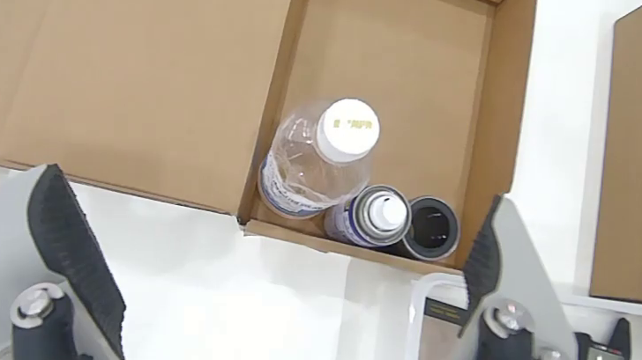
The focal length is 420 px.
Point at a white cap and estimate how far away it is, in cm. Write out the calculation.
Pixel: (347, 126)
Opposite edges: (347, 99), (347, 162)
Size in pixels = 162 − 99 = 63 px
True size ≈ 3.2 cm
Distance = focal length × true size ÷ size in pixels = 420 × 3.2 ÷ 63 = 21.3 cm
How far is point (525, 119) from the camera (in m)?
0.442
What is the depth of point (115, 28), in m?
0.350
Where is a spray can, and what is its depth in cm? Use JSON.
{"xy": [374, 219], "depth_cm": 29.9}
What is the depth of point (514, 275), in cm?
9.4
